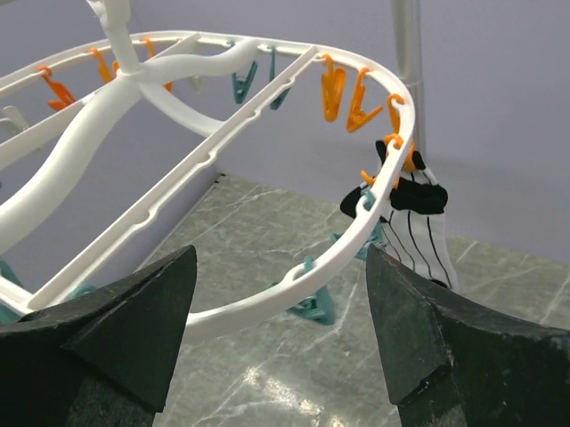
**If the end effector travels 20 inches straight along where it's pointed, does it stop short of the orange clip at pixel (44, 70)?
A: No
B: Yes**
A

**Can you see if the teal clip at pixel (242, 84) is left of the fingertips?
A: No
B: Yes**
B

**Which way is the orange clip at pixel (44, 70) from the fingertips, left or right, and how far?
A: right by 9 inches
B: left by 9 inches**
B

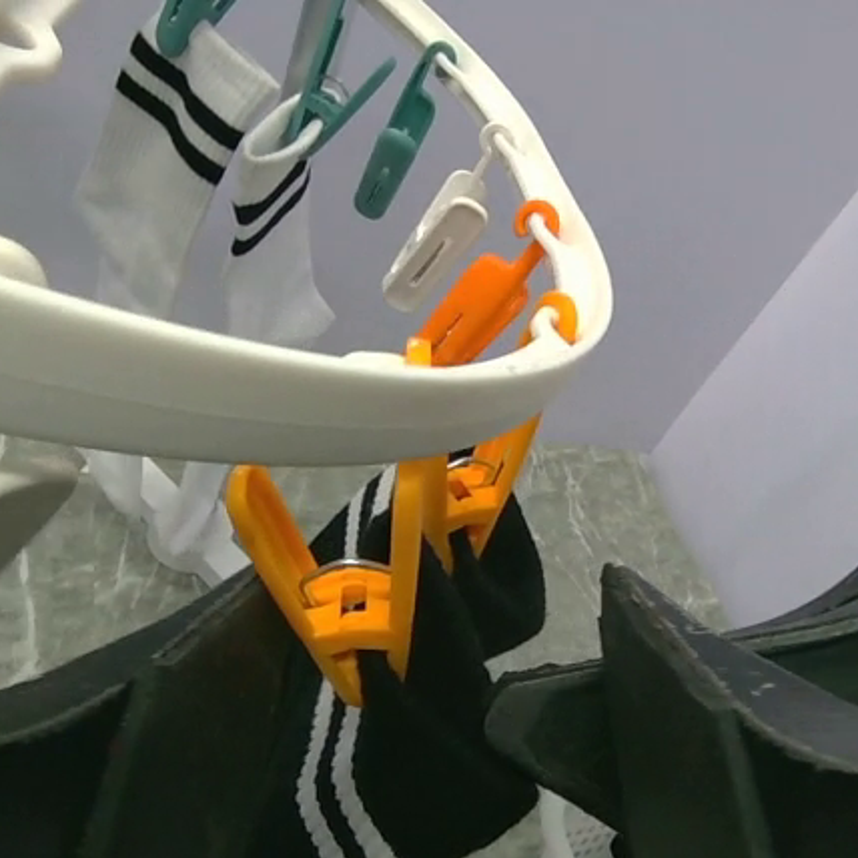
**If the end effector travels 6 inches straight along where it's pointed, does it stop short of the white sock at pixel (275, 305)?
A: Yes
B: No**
A

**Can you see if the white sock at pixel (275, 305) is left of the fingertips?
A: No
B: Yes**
B

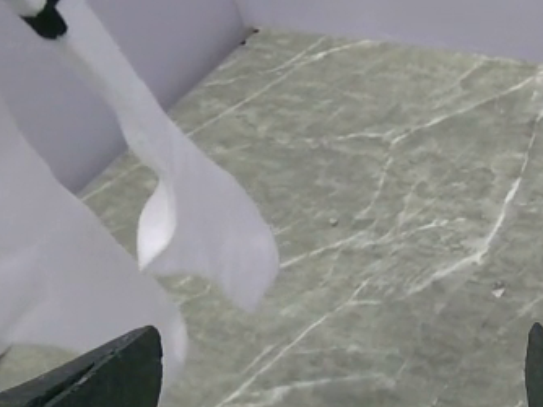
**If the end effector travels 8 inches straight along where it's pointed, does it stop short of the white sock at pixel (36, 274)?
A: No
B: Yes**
A

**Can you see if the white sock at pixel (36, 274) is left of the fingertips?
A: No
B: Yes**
B

